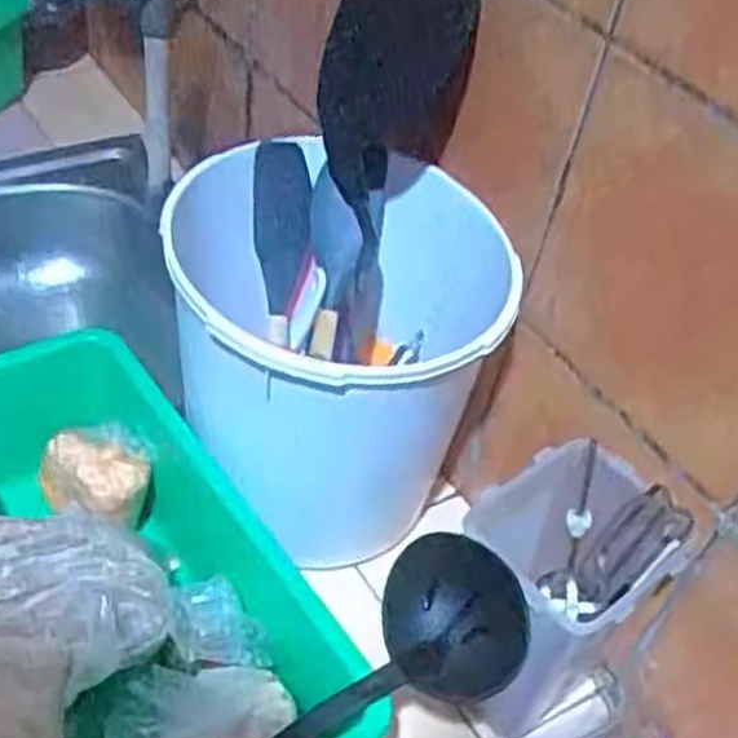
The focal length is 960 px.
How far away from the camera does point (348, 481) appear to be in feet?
2.443

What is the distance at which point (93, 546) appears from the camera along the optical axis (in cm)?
58.8

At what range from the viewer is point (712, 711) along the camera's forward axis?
25.41 inches

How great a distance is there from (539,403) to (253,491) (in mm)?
231

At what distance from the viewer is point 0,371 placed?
0.705 metres

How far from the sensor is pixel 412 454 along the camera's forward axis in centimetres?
73.8

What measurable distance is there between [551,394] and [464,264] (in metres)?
0.146

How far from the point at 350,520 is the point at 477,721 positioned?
7.18 inches

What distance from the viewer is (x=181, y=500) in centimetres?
74.6

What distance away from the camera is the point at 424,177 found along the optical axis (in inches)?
28.89

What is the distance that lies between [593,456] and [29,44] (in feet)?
3.425

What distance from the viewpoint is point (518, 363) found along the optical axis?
2.392 feet

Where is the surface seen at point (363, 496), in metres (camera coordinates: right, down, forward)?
(-0.004, 0.101, 0.753)

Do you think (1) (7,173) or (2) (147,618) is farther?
(1) (7,173)

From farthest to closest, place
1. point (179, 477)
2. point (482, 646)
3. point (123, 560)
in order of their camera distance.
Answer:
1. point (179, 477)
2. point (123, 560)
3. point (482, 646)

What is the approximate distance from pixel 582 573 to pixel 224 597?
9.53 inches

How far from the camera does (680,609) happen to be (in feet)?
2.121

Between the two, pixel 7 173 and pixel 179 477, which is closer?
pixel 179 477

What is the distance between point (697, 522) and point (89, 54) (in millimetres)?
1029

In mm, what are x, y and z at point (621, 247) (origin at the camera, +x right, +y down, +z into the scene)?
(158, -76, 620)

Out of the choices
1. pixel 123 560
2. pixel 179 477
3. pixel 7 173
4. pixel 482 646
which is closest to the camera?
pixel 482 646

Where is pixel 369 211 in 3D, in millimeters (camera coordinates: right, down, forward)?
(0, -122, 759)

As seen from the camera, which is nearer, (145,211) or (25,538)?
(25,538)
